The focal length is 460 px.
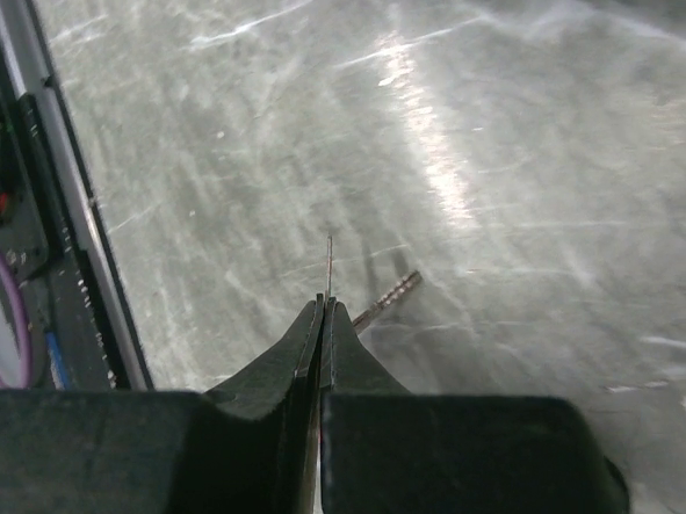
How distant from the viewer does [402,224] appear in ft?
0.563

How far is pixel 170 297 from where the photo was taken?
0.254 m

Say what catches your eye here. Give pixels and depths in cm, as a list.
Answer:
- thin key [329, 267]: 19.1 cm

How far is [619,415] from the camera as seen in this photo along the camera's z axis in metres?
0.139

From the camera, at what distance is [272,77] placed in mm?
197

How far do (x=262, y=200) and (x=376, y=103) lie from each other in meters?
0.069

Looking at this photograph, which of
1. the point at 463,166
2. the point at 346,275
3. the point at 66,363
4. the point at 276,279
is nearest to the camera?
the point at 463,166

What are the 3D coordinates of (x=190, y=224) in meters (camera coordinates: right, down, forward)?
(-0.079, -0.017, 0.237)

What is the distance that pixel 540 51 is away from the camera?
0.140 m

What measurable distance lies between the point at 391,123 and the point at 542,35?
0.184 feet

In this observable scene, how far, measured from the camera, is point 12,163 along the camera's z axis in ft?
1.040

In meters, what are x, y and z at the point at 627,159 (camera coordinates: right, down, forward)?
(0.082, -0.028, 0.131)

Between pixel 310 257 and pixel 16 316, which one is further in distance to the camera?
pixel 16 316

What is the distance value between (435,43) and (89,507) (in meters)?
0.163

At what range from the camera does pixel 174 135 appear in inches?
9.30

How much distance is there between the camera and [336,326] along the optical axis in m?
0.117

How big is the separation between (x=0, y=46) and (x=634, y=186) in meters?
0.407

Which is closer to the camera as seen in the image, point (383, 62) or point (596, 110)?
point (596, 110)
